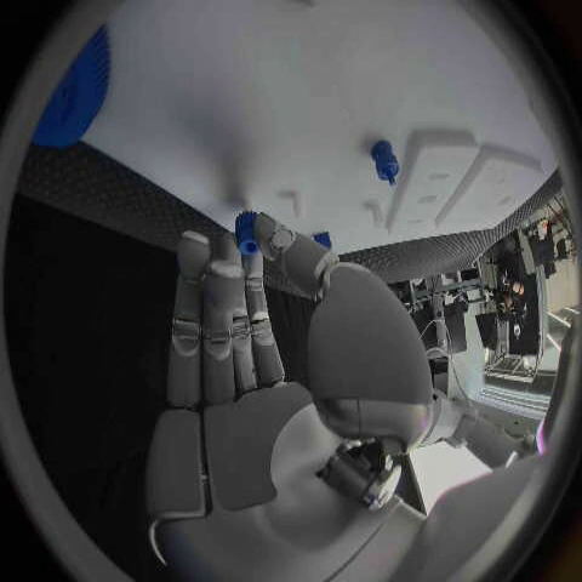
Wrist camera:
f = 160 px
[INFO] blue peg (x, y): (384,159)
